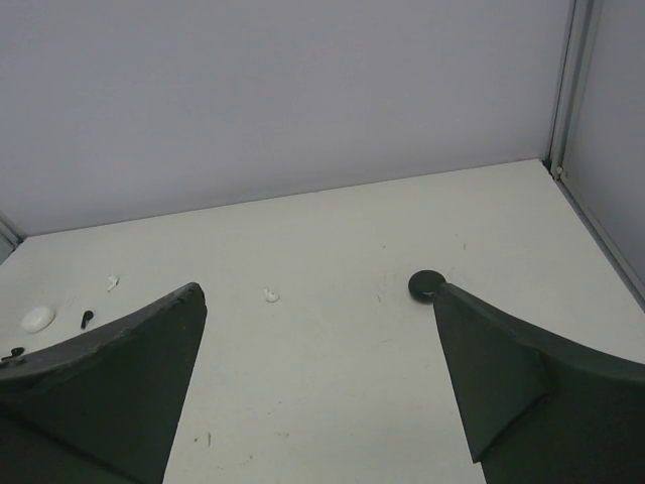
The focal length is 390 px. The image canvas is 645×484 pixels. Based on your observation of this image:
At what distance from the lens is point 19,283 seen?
75.9 centimetres

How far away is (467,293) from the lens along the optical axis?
131 mm

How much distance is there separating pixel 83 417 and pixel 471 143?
2.393 ft

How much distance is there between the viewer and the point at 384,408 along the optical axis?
16.30 inches

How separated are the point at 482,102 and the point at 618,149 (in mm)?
215

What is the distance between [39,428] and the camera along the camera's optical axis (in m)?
0.063

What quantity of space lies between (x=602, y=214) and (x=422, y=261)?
0.278 m

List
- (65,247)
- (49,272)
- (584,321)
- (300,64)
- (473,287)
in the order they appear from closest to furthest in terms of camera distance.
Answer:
(584,321) → (473,287) → (300,64) → (49,272) → (65,247)

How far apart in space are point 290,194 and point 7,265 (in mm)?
621

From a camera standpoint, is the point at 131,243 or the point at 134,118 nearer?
the point at 134,118

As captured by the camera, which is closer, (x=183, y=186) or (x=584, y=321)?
(x=584, y=321)

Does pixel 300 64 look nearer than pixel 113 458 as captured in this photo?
No

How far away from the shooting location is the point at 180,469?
41.4 centimetres

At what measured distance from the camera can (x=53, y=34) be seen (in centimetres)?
62.4

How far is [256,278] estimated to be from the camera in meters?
0.612

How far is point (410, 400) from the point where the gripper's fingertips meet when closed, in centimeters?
31.7

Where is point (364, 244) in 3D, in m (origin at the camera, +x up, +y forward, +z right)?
(0.000, 0.617, 0.063)

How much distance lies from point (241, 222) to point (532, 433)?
695 millimetres

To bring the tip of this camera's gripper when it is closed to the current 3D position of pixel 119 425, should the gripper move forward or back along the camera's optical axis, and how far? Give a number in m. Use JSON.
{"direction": "back", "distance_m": 0.063}

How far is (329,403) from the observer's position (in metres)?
0.433

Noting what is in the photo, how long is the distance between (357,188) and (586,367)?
0.682 metres

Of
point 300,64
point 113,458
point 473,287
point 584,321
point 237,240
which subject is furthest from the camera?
point 237,240

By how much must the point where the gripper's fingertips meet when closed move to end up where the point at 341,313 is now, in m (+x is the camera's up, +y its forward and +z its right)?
(-0.074, 0.375, 0.024)

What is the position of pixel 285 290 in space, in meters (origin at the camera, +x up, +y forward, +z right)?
(-0.068, 0.579, -0.056)

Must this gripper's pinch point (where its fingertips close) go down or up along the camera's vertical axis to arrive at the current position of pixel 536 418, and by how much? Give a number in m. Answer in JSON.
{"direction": "down", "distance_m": 0.019}

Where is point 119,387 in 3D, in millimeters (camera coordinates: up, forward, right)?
(-32, 87, -46)

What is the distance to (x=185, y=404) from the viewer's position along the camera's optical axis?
1.550 feet
